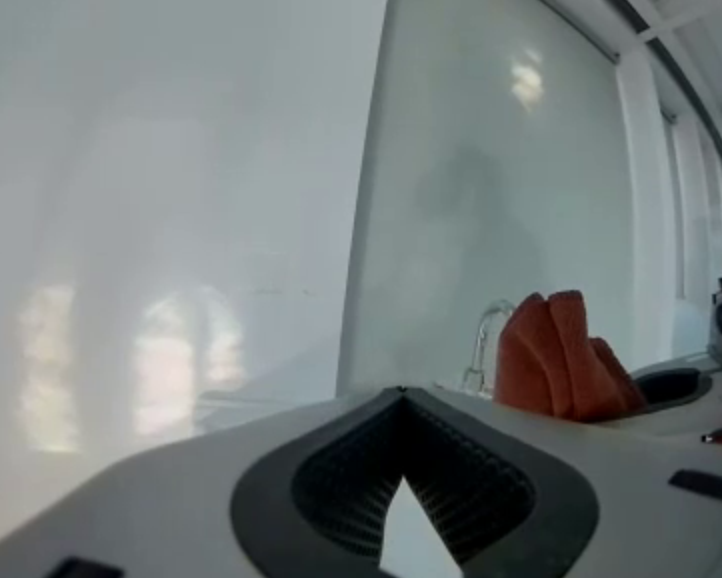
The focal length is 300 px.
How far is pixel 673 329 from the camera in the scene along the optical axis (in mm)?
1120

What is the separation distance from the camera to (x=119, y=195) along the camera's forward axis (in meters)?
0.426

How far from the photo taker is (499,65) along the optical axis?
869 mm

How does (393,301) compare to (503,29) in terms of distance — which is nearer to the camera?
(393,301)

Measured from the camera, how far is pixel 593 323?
1.071 metres

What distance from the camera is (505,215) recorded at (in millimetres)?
877

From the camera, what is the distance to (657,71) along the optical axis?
3.868ft

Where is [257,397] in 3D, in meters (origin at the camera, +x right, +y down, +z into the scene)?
(-0.182, 0.190, 0.517)

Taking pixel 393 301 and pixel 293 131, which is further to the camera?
pixel 393 301

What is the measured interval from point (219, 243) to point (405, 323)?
477 millimetres

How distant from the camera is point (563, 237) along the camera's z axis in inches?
38.77

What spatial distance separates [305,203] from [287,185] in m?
0.045

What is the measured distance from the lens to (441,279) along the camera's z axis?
799mm

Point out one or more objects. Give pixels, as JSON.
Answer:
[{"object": "cloth", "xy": [557, 359]}]

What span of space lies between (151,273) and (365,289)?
1.472 ft

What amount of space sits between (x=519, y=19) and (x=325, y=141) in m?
1.258

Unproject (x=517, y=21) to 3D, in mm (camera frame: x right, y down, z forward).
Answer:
(669, -1175, 910)

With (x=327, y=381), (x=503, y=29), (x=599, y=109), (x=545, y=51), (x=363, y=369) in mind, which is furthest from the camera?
(x=599, y=109)
